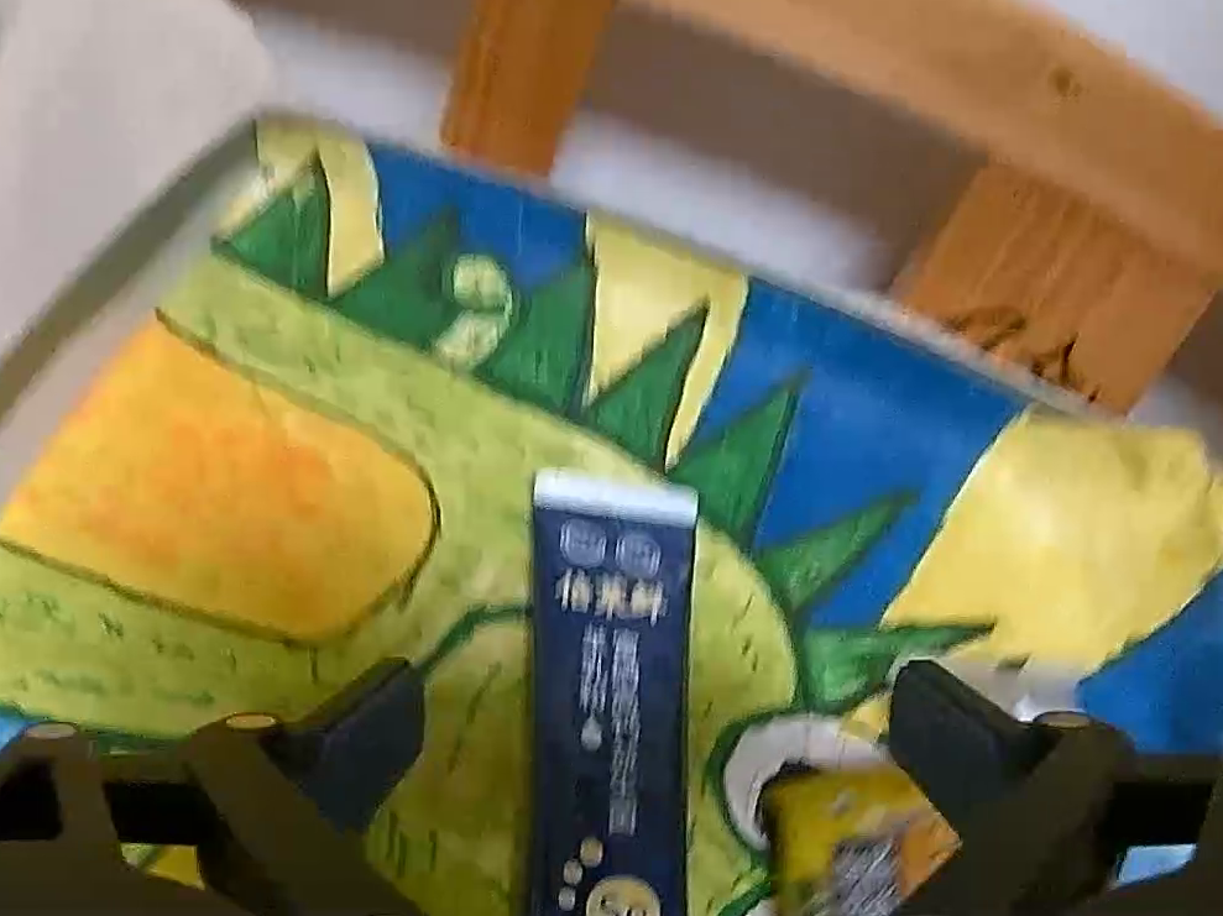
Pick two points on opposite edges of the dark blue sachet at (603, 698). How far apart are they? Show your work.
True size ≈ 3.7 cm
Edges: (533, 697), (687, 701)
Apparent size = √((687 − 533)² + (701 − 697)²) = 154 px
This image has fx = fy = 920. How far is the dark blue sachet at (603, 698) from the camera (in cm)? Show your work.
Distance from the camera = focal length × true size ÷ apparent size = 920 × 3.7 ÷ 154 = 22.1 cm
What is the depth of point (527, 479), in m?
0.253
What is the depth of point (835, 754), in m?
0.227
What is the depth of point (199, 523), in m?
0.221
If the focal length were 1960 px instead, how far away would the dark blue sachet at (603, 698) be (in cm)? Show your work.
Distance from the camera = focal length × true size ÷ apparent size = 1960 × 3.7 ÷ 154 = 47.1 cm
